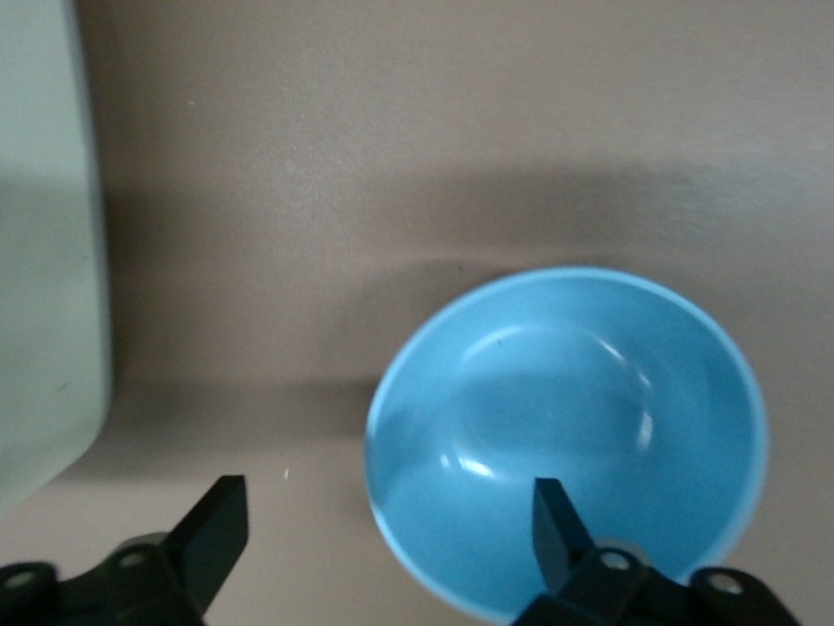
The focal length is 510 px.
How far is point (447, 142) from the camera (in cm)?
19.5
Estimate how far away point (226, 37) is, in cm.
18.8
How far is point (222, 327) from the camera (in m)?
0.214
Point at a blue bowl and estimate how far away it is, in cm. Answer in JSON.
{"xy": [587, 377], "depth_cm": 20.6}
